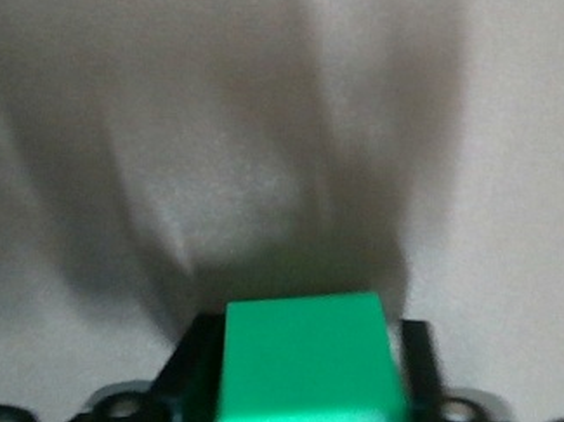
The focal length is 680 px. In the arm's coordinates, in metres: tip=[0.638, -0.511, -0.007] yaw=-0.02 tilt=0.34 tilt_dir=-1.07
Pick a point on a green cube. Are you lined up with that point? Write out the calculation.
Green cube: at (313, 419)
Where the gripper would land: (302, 359)
Offset right in the image ≈ -0.003 m
Offset up in the image ≈ 0.028 m (measured in the arm's xy plane; from this camera angle, the point appears below the landing spot)
Image right, in the arm's axes = (cos(yaw), sin(yaw)) = (cos(-0.02), sin(-0.02)) = (1.000, -0.020)
Image up, in the arm's axes = (-sin(yaw), cos(yaw)) = (0.020, 1.000)
Move = offset right * image right + offset up * image up = -0.003 * (1.000, -0.020) + 0.028 * (0.020, 1.000) = (-0.002, 0.028) m
Goal = tip + move = (0.638, -0.511) + (-0.002, 0.028) = (0.636, -0.483) m
Length of the move = sqrt((-0.002)^2 + 0.028^2) = 0.028 m
Lined up (within 0.02 m)? 0.028 >= 0.02, so no
